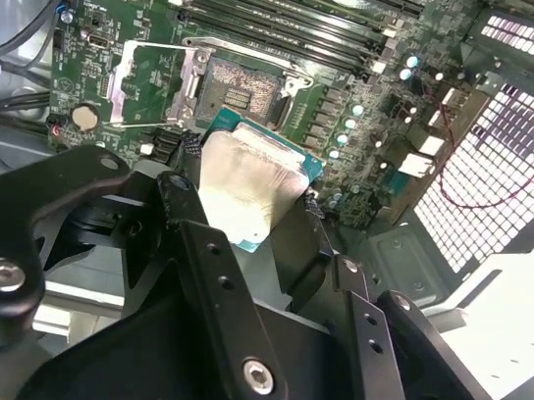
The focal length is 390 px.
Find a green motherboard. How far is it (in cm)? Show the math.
Position in the image: (332, 60)
Opposite edges: (69, 8), (427, 107)
Size in pixels = sqrt((427 - 69)^2 + (107 - 8)^2) = 371 px
Real size ≈ 27.7 cm
Distance = focal length * real size / size in pixels = 390 * 27.7 / 371 = 29.1 cm
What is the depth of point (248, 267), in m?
0.300
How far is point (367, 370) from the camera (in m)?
0.075
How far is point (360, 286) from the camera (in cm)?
11.1
